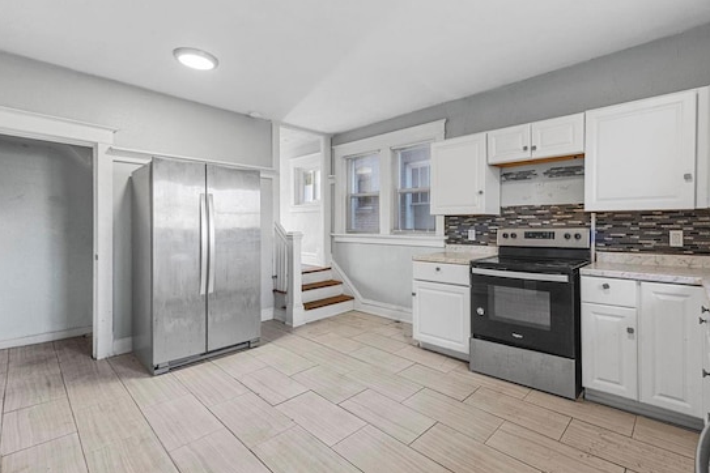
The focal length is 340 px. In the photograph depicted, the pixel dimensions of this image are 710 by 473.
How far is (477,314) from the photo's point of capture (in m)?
2.70

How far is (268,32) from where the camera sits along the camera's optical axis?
230cm

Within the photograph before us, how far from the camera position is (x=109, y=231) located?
3.29 m

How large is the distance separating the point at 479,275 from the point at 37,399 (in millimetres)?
3266

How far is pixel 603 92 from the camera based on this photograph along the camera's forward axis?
8.27ft

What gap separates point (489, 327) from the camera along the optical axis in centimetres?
262

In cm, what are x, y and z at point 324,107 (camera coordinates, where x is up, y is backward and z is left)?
(146, -382, 32)

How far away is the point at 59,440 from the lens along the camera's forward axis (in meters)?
2.09

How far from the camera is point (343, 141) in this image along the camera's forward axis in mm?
4882

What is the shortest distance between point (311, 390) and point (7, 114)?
3.11 metres

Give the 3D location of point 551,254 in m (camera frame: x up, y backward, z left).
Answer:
(-0.14, -2.75, -1.65)

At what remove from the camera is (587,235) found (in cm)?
256

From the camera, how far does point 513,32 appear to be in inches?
87.2

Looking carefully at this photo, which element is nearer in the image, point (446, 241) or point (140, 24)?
point (140, 24)

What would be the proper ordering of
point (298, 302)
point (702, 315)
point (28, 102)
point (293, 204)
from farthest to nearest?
point (293, 204), point (298, 302), point (28, 102), point (702, 315)

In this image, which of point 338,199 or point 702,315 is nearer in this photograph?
point 702,315

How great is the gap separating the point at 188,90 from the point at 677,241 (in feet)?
13.9

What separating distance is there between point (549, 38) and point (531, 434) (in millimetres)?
2587

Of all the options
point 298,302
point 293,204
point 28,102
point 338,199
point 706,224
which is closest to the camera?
point 706,224

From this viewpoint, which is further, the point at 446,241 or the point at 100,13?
the point at 446,241

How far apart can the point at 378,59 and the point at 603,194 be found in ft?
6.46

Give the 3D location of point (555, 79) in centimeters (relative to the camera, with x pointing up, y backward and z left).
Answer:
(137, -277, -174)

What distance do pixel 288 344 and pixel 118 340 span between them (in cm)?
154
